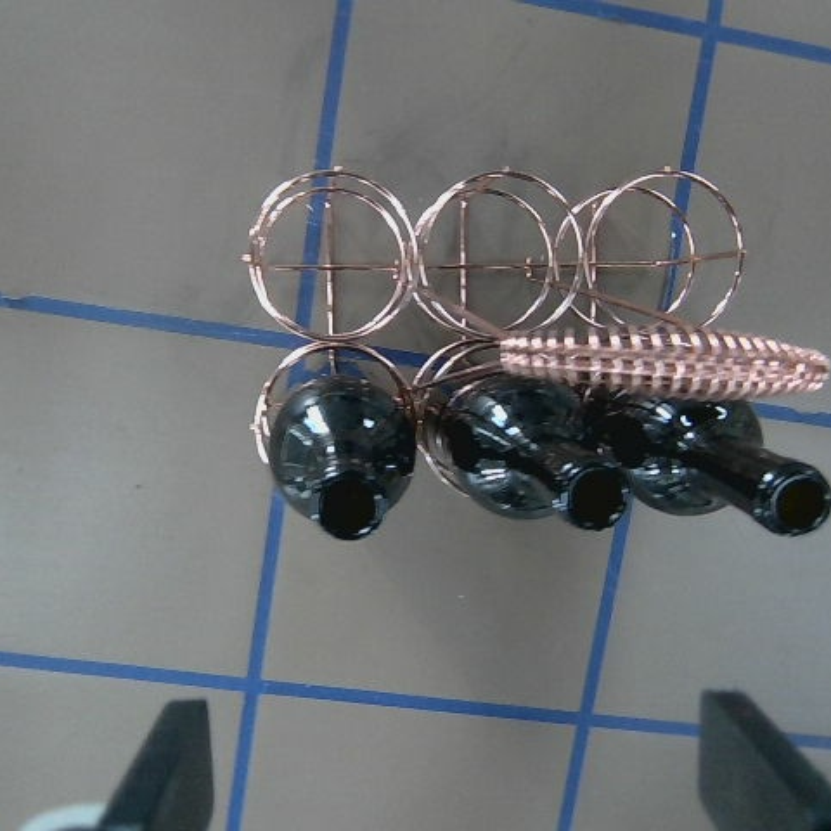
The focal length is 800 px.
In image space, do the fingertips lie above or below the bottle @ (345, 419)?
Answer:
Below
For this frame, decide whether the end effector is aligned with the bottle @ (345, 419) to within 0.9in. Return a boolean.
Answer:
False
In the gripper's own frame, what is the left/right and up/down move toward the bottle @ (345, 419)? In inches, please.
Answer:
Left by 1.3in, up by 1.5in
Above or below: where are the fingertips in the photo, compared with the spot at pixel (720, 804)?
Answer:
Above
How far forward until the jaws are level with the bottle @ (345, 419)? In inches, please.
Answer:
8.0in
